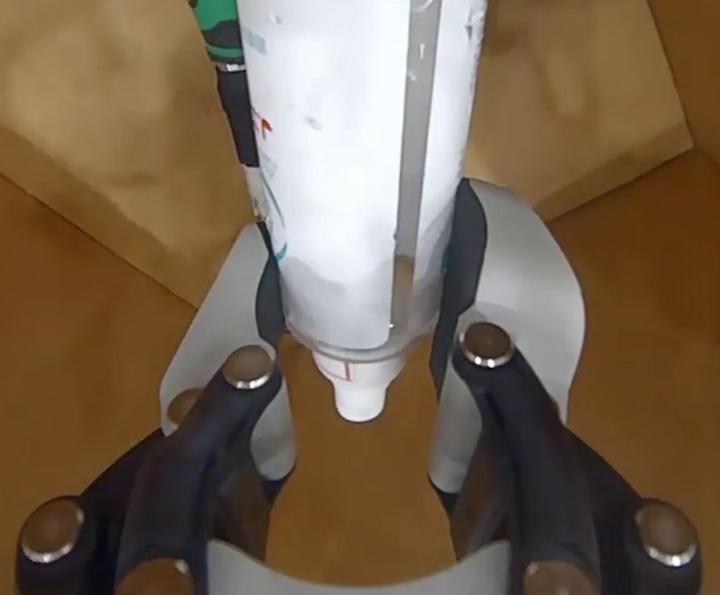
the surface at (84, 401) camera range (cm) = 20.0
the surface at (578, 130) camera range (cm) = 20.0
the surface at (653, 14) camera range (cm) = 16.2
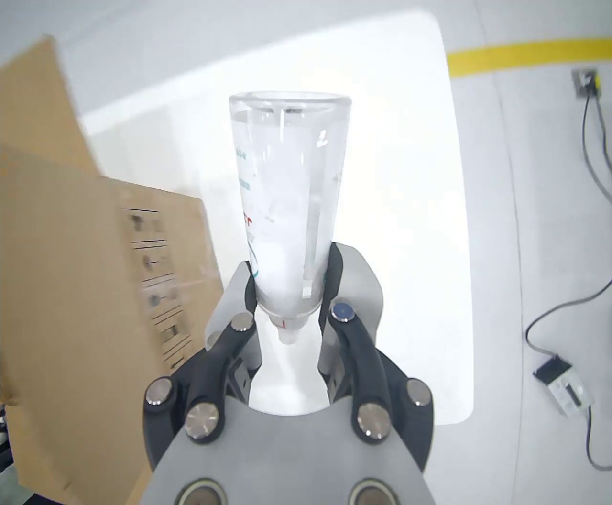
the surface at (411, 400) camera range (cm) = 7.0
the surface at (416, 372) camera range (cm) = 34.4
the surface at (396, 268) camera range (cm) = 32.9
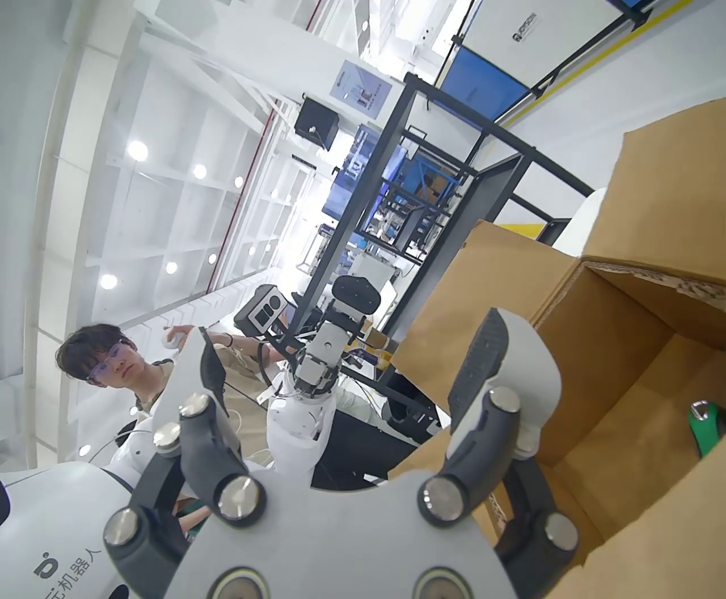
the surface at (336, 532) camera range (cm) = 5.4
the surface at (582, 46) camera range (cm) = 199.8
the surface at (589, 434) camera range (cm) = 31.3
